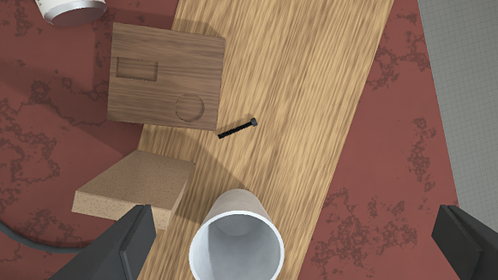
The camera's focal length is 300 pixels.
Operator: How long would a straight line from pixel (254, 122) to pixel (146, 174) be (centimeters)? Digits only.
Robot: 12
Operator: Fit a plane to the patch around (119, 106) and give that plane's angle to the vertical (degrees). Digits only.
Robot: 90
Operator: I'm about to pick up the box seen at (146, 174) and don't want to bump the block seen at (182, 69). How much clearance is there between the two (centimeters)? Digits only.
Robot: 3
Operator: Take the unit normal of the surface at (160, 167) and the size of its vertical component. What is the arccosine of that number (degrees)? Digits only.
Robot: 90
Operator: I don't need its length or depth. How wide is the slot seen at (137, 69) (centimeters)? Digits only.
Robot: 2
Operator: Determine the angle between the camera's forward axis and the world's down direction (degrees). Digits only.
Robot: 12
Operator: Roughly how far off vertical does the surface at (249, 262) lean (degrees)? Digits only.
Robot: 9
